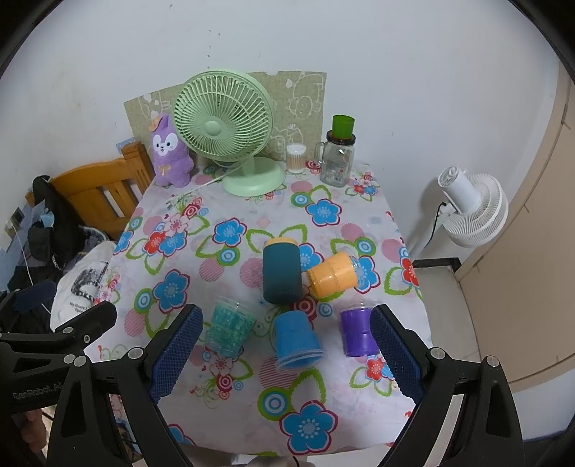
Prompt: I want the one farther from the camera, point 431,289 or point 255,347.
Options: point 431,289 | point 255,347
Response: point 431,289

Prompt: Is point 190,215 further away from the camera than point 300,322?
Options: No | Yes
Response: Yes

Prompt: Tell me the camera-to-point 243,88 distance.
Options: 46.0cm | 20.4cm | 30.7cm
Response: 30.7cm

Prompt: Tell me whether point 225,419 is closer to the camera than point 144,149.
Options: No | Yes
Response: Yes

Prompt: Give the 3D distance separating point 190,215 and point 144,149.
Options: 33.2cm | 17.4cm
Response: 33.2cm

